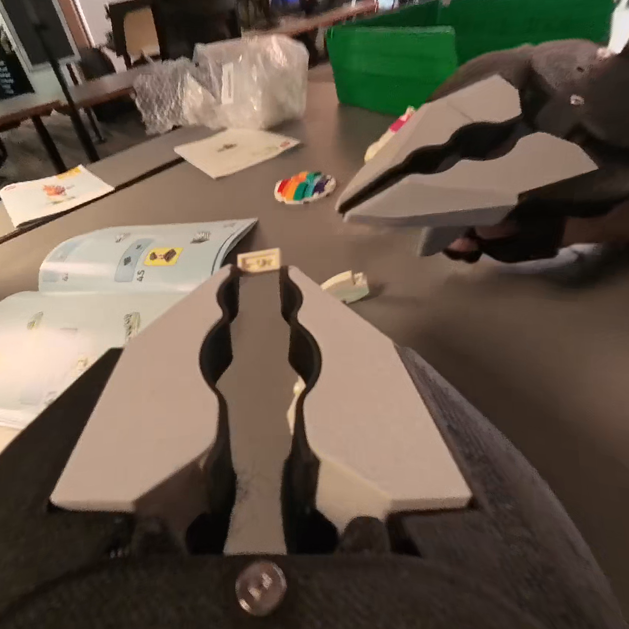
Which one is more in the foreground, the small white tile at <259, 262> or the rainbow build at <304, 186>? small white tile
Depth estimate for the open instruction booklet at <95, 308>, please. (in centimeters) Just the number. 27
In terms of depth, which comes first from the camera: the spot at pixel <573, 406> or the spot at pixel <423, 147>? spot at pixel <423, 147>
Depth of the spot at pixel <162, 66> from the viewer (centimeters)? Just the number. 61
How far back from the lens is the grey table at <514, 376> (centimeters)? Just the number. 22
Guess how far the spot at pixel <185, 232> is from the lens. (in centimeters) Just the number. 35
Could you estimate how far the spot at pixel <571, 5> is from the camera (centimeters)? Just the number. 51
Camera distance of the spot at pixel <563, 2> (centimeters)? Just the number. 52
